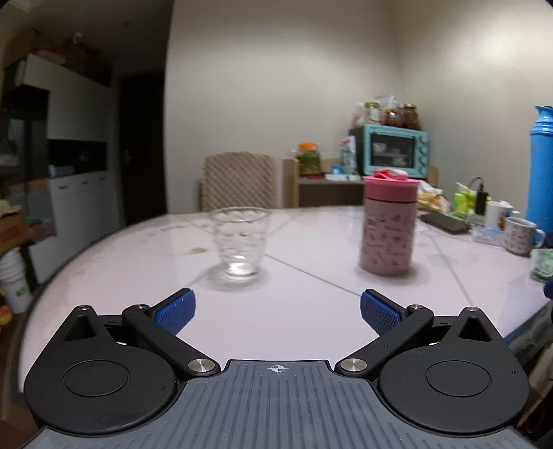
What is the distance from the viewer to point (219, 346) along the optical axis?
0.211m

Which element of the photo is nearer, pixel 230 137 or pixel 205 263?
pixel 205 263

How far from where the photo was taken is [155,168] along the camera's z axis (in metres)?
2.654

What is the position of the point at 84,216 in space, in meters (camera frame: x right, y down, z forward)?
(-1.861, -0.130, 1.977)

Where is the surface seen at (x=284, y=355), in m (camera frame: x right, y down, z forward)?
(0.004, 0.106, 0.201)

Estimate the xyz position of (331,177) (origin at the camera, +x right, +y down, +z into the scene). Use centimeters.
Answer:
(26.9, -26.8, 129.3)

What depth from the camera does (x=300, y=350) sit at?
207mm

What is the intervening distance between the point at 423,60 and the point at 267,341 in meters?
1.732

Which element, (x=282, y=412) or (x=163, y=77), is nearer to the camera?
(x=282, y=412)

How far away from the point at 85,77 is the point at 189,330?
2.878 meters

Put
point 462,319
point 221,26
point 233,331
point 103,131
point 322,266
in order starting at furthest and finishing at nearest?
point 103,131 > point 221,26 > point 322,266 > point 233,331 > point 462,319

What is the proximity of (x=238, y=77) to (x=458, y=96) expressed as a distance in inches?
48.72

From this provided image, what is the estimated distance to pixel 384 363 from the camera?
6.5cm

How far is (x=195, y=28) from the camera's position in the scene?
1.201 meters

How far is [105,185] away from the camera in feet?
7.819

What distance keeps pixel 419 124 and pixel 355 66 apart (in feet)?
1.811

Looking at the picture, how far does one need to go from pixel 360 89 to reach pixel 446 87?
56.4 cm

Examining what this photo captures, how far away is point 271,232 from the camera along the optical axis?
1.845 feet

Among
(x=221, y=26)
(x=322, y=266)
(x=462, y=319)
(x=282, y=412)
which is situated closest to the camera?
(x=282, y=412)

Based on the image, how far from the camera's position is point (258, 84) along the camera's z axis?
53.43 inches

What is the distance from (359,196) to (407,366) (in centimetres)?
152.4

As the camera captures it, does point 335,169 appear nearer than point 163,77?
Yes

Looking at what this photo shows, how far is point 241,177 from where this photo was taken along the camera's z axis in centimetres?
134.6
